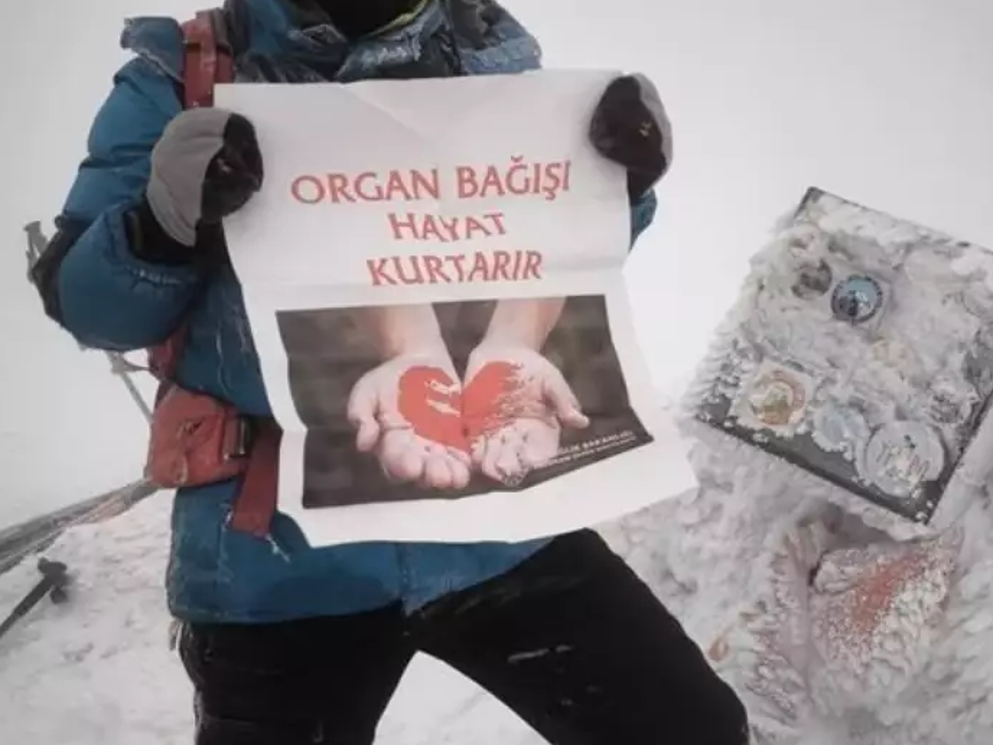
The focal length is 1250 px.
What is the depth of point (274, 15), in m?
1.22
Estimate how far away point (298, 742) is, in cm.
123.7
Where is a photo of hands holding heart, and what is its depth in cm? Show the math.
Location: (455, 396)
Opposite edges: (298, 406), (627, 387)
Apparent span = sqrt((627 - 298)**2 + (406 - 387)**2) = 330 px
Real span ~ 31.2 cm
Depth = focal length * real span / apparent span = 1250 * 31.2 / 330 = 118.2 cm
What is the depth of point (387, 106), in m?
1.14
